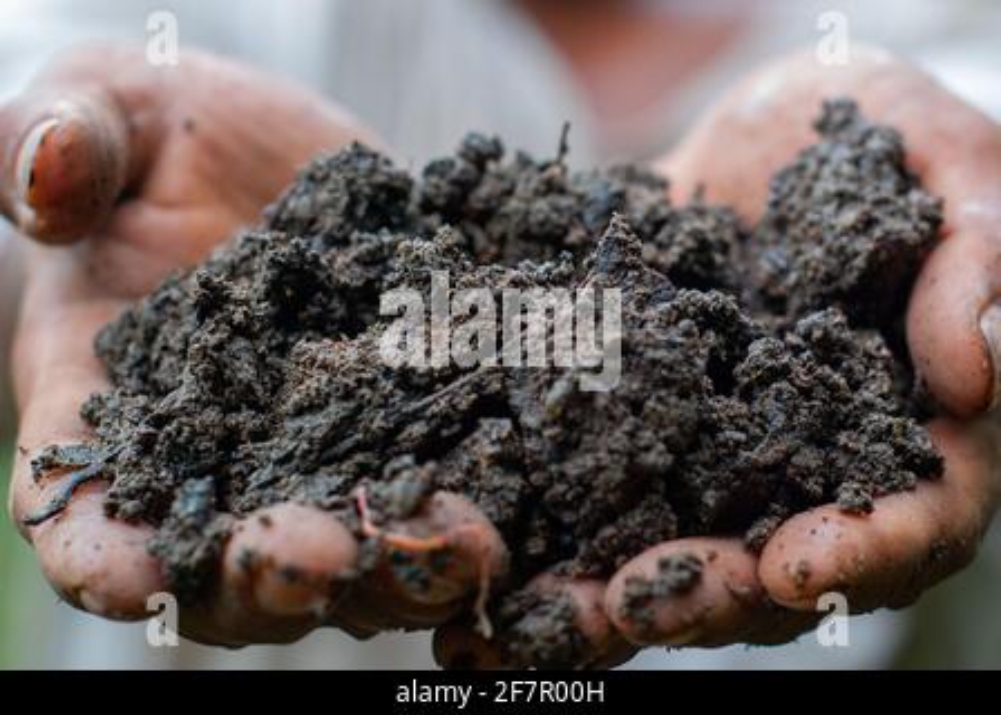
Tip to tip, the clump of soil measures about 15.5 centimeters.
